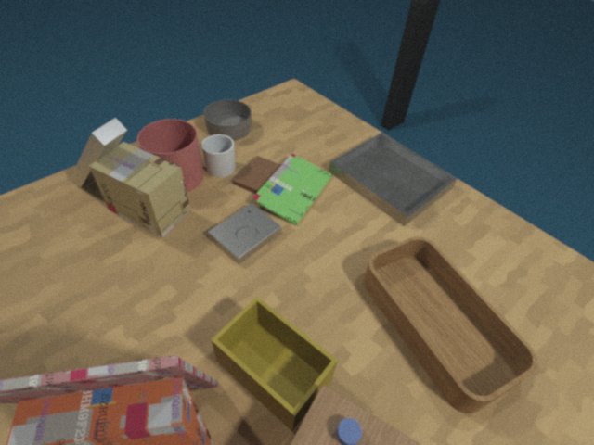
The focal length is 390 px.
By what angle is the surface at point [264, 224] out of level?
0°
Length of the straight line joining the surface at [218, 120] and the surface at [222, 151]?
119 mm
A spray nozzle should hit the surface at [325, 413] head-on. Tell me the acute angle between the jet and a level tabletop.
90°
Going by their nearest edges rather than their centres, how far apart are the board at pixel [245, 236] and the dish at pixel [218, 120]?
184 mm
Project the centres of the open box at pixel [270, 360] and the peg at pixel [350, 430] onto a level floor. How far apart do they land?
109 mm
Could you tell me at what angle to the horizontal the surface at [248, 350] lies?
0°
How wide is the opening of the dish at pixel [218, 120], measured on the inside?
88 mm
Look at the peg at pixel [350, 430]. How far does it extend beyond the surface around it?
13 mm
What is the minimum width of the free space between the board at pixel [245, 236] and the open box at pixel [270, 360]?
92 mm
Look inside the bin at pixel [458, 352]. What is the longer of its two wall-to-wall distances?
203 mm
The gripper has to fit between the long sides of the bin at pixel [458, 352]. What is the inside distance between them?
97 mm
